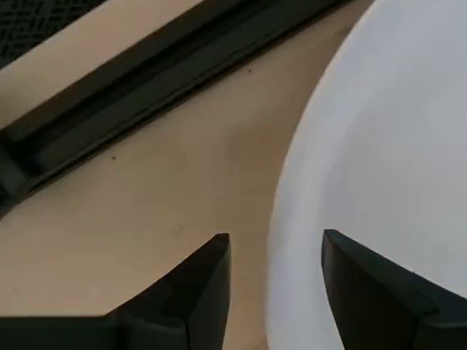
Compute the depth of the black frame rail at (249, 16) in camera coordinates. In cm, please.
Roughly 10.5 cm
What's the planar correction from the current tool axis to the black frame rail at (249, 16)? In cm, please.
Left 0.8 cm, then up 6.7 cm
